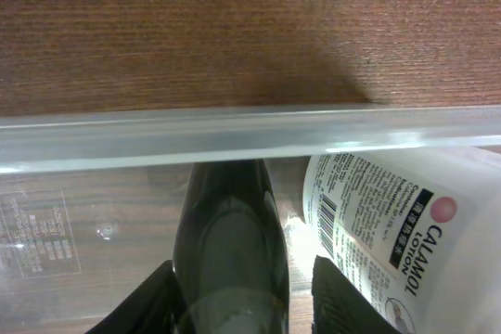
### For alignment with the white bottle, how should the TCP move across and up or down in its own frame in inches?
right: 1.9 inches; up: 1.1 inches

